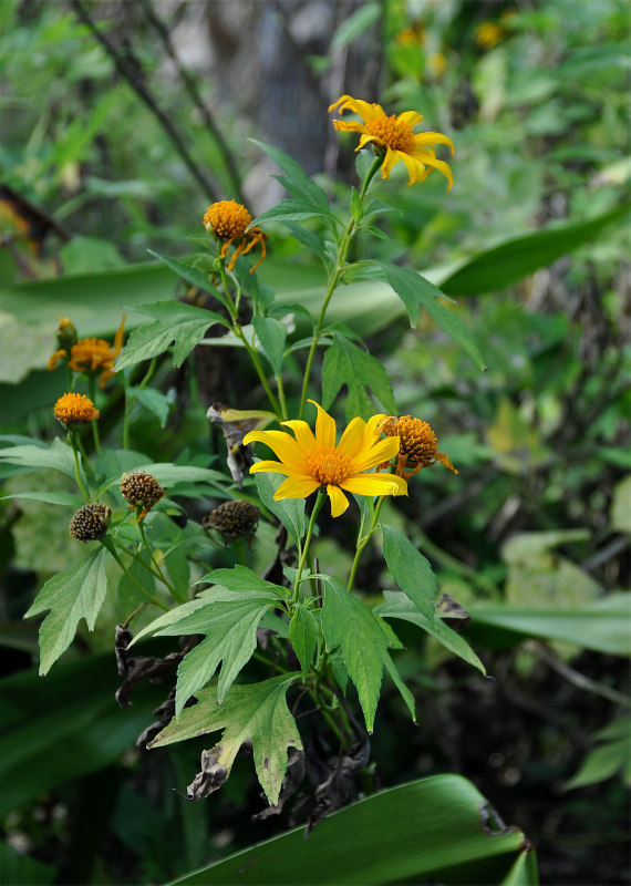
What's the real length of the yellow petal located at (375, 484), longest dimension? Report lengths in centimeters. 3.3 cm.
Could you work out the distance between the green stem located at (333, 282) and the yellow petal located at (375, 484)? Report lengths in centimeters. It's about 14.3 cm.
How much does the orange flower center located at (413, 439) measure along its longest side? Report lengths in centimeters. About 3.2 cm.
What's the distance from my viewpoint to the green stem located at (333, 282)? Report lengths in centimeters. 71.7 cm.
